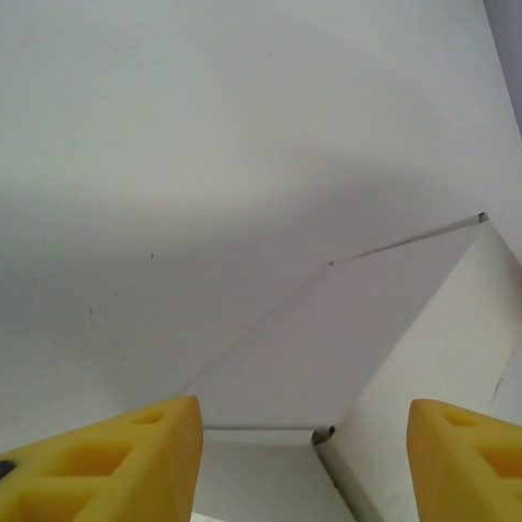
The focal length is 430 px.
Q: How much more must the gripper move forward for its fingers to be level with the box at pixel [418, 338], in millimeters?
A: Close to 36 mm.
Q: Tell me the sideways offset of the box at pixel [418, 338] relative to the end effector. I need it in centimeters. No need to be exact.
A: About 3 cm to the right, I think.
